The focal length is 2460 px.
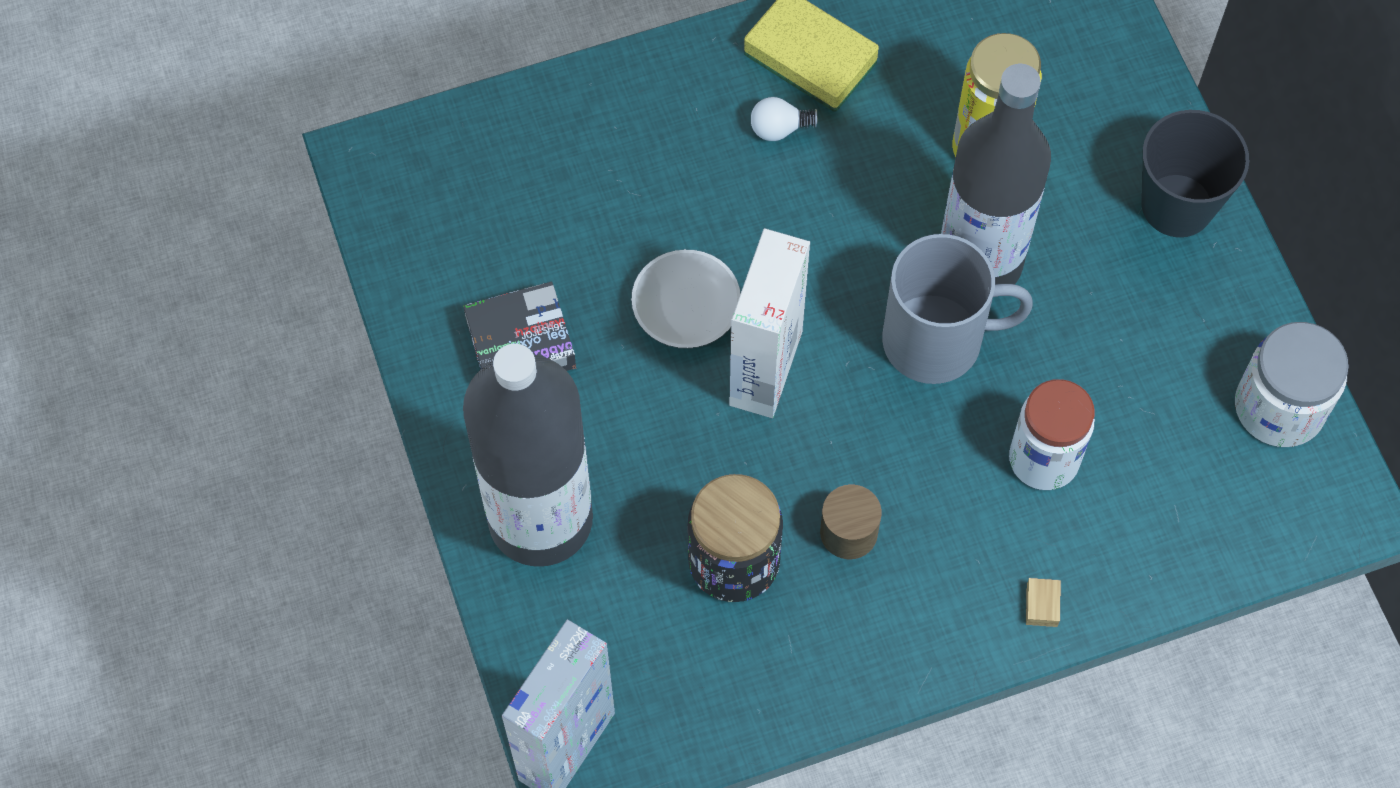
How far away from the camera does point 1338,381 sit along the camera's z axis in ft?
6.565

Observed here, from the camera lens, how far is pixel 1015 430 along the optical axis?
6.680ft

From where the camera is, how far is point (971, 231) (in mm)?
2038

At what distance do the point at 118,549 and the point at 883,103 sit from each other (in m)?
1.078

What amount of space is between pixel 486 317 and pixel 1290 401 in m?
0.675

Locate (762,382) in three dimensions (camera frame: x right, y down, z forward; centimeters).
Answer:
(5.2, -1.0, 203.2)

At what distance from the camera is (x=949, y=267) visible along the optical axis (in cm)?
208.2

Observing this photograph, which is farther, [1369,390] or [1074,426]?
[1369,390]

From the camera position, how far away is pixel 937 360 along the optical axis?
81.19 inches

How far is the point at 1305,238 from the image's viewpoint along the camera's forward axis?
2615 mm

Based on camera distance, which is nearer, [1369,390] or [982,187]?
[982,187]

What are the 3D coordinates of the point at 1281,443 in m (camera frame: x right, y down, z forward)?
(0.490, 0.042, 2.069)

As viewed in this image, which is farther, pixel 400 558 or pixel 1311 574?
pixel 400 558

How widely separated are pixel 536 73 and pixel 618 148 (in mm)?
109

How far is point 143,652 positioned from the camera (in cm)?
271.6

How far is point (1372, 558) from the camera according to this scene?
2041 millimetres

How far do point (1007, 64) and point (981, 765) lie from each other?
2.977ft
